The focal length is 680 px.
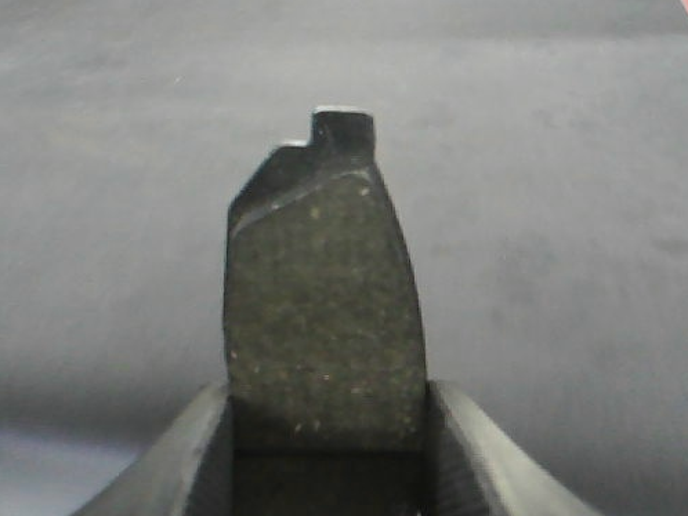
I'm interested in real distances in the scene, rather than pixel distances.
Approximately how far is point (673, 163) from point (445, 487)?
0.565 metres

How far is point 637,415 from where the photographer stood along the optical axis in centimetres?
39.5

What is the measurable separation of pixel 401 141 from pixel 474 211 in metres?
0.134

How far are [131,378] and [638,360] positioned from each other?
0.322m

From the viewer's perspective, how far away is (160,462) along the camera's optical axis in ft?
0.310

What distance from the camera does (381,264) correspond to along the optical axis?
0.124m

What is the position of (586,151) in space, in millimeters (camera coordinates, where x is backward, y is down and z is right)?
(-619, -96, 217)

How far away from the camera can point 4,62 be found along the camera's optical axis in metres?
0.877

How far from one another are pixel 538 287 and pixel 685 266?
0.106 metres

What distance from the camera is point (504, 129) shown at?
2.170ft

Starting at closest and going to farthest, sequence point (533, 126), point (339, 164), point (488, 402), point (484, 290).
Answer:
point (339, 164) < point (488, 402) < point (484, 290) < point (533, 126)

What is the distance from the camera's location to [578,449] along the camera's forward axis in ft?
1.267

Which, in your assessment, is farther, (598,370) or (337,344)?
(598,370)

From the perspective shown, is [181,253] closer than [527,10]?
Yes

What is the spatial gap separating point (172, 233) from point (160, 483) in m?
0.489

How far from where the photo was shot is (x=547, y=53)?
79.6 centimetres

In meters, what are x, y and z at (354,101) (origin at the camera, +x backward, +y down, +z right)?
(-0.731, -0.168, 0.011)

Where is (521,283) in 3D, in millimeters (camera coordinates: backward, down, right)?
(-485, 18, 125)

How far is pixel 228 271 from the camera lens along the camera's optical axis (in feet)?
0.404

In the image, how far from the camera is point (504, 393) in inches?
16.19

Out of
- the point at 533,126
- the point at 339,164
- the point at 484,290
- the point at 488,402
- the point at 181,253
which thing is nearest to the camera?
the point at 339,164

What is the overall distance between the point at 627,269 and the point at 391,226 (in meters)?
0.413

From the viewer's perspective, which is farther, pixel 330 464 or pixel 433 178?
pixel 433 178
